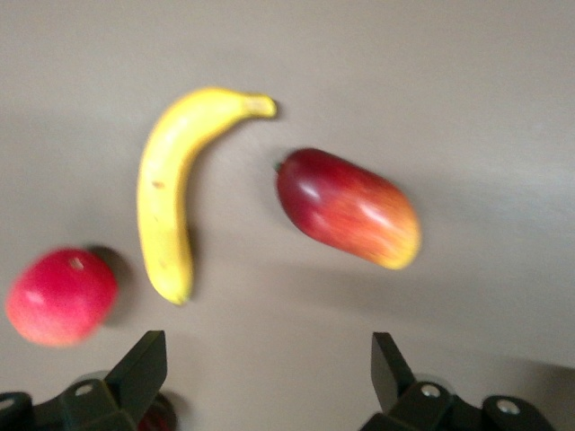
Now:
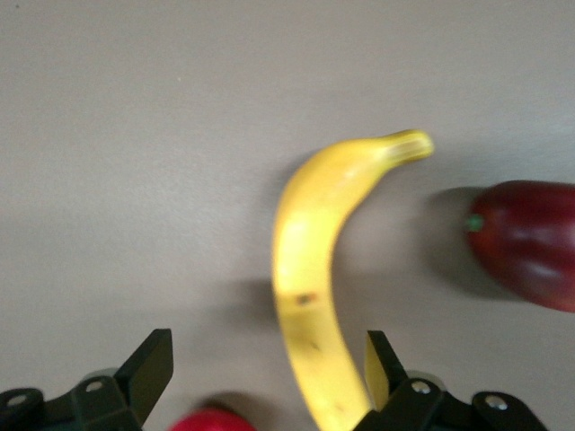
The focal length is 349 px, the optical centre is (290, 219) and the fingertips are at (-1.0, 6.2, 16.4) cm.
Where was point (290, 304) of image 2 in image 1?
[146, 186]
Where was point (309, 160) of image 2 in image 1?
[188, 93]
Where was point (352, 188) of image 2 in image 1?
[210, 121]
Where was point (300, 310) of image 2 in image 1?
[152, 192]
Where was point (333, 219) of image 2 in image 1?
[192, 139]
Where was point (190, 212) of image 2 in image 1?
[109, 111]
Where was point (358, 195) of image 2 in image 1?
[213, 127]
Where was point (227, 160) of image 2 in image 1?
[143, 79]
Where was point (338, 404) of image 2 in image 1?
[162, 262]
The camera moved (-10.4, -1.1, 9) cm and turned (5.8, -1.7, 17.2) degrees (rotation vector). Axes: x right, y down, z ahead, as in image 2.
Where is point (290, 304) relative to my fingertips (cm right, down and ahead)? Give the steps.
In image 1: (146, 186)
Lens distortion: small
Corrected for the turn = (146, 186) rotated by (-5.8, 1.7, -17.2) degrees = (160, 263)
Parallax in x = 160 − 290 = -130 px
Pixels from centre = 160 − 290 = -130 px
Depth = (focal length × move right − pixels from centre × move ahead) ÷ parallax = (349 × (-10.4) − (-130) × 9) ÷ (-130) = (-3629.6 − (-1170)) ÷ (-130) = -2459.6 ÷ (-130) = 18.9 cm
Right of the camera = (x − centre x) × depth ÷ focal length = (290 − 290) × 18.9 ÷ 349 = 0.0 cm
Down from the camera = (y − centre y) × depth ÷ focal length = (304 − 219) × 18.9 ÷ 349 = 4.6 cm
From the fingertips = (right, down, depth) − fingertips = (0.0, 4.6, 18.9) − (-1.0, 6.2, 16.4) = (1.0, -1.6, 2.5) cm
If I closed now, would that point be between the fingertips? no
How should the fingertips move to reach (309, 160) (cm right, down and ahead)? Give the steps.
In image 1: (188, 93)
Lens distortion: small
Corrected for the turn = (188, 93) rotated by (-5.8, 1.7, -17.2) degrees = (175, 165)
Parallax in x = 175 − 309 = -134 px
Pixels from centre = 175 − 290 = -115 px
Depth = (focal length × move right − pixels from centre × move ahead) ÷ parallax = (349 × (-10.4) − (-115) × 9) ÷ (-134) = (-3629.6 − (-1035)) ÷ (-134) = -2594.6 ÷ (-134) = 19.4 cm
Right of the camera = (x − centre x) × depth ÷ focal length = (309 − 290) × 19.4 ÷ 349 = 1.1 cm
Down from the camera = (y − centre y) × depth ÷ focal length = (160 − 219) × 19.4 ÷ 349 = -3.3 cm
From the fingertips = (right, down, depth) − fingertips = (1.1, -3.3, 19.4) − (-1.0, 6.2, 16.4) = (2.1, -9.5, 3.0) cm
If I closed now, would that point be between the fingertips? no
